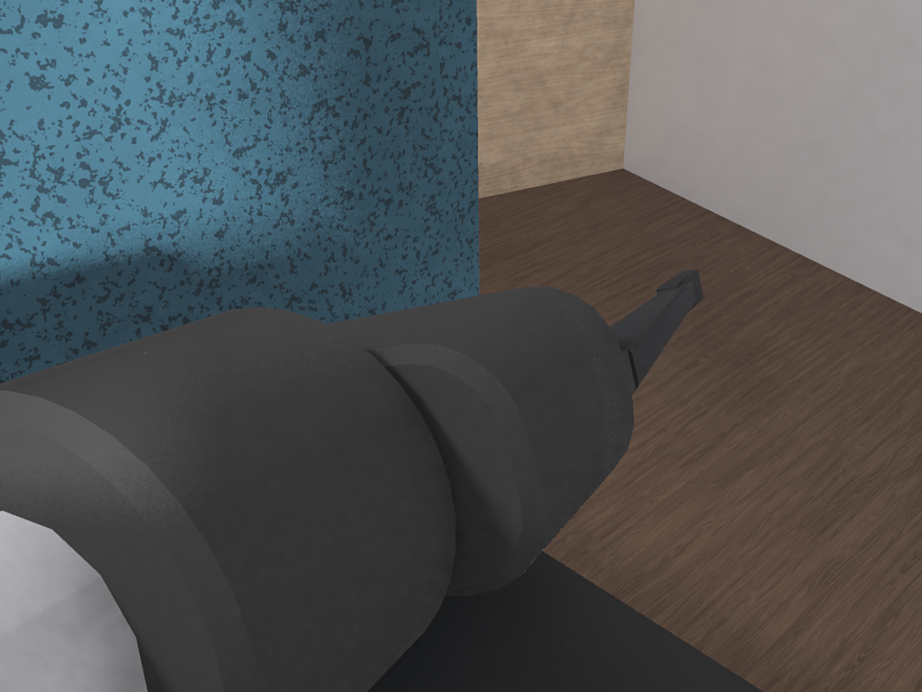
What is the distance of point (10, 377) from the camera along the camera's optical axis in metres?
0.32

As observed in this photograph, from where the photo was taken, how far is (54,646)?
0.11 m

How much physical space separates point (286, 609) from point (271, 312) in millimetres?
60

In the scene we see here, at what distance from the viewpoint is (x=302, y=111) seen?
0.36 metres

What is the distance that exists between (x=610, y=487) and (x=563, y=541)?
0.20 meters

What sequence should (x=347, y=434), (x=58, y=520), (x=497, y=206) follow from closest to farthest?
(x=58, y=520)
(x=347, y=434)
(x=497, y=206)

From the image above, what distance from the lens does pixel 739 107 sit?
3.02 m

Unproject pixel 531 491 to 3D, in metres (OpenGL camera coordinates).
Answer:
(0.012, -0.024, -0.161)

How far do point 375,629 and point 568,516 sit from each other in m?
0.05

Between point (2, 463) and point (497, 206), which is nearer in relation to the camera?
point (2, 463)

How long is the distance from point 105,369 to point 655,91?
3432mm

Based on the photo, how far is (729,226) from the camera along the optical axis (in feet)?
10.31

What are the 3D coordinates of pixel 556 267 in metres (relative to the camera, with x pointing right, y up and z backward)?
(0.288, 0.236, -2.895)

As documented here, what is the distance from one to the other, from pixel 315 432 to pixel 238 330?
0.086 feet

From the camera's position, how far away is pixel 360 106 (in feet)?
1.24

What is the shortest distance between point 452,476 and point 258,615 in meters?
0.05

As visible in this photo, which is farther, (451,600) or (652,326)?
(451,600)

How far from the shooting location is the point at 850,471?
200.2 centimetres

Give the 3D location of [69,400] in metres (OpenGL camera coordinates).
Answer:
(-0.050, -0.007, -0.123)

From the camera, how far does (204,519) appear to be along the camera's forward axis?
117 millimetres

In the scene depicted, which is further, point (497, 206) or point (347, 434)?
point (497, 206)

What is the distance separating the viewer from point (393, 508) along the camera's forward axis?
14.7 cm

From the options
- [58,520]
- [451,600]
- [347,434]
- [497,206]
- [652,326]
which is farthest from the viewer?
[497,206]
